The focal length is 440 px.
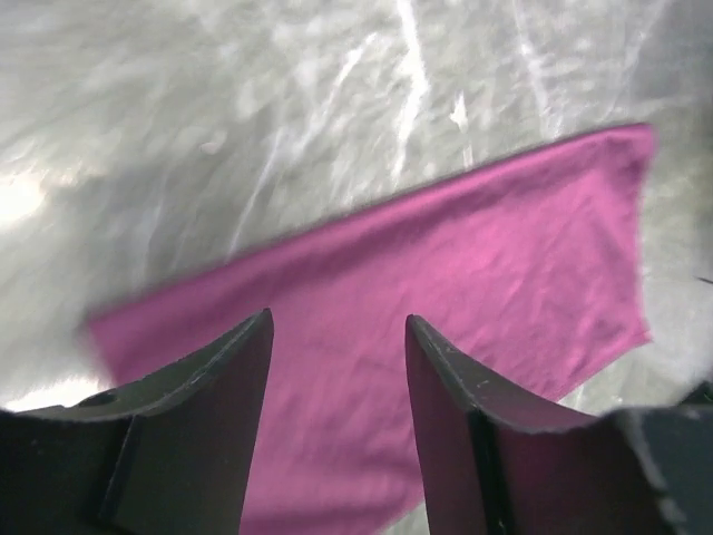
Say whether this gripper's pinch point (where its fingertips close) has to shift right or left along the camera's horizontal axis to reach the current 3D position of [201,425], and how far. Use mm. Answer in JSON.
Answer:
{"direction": "left", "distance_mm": 24}

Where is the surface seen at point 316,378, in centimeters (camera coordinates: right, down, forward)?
(-2.5, 7.0, 28.4)

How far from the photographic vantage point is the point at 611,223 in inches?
17.20

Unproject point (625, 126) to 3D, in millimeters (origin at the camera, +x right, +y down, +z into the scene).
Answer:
(267, -142, 426)

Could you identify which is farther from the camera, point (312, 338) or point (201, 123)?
point (312, 338)

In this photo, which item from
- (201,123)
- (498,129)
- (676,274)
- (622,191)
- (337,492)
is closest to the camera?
(201,123)

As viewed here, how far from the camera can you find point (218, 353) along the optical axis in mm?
102

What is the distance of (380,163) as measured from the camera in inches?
11.24

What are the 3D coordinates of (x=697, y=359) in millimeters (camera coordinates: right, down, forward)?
(478, 124, 601)

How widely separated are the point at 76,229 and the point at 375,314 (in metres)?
0.182

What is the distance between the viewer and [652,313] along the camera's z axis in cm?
51.1

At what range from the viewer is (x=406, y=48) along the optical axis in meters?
0.283

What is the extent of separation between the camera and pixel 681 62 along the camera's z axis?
465mm

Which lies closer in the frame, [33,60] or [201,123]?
[33,60]

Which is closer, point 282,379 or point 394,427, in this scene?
point 282,379

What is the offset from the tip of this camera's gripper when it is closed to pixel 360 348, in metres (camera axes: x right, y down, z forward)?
(0.010, 0.036, 0.149)

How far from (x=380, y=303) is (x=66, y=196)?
19.1cm

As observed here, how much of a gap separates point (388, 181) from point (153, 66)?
0.150m

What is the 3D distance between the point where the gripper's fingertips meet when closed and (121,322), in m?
0.128

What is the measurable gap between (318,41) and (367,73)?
0.036 metres

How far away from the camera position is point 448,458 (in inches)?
3.20

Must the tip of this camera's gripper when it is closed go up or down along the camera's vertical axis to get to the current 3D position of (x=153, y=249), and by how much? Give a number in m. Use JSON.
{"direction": "up", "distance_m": 0.029}

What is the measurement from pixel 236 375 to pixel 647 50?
1.693 feet

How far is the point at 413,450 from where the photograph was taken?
13.34 inches

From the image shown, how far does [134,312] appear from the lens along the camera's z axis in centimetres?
21.8

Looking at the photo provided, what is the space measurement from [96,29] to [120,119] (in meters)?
0.039

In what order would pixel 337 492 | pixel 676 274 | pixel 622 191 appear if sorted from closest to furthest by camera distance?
1. pixel 337 492
2. pixel 622 191
3. pixel 676 274
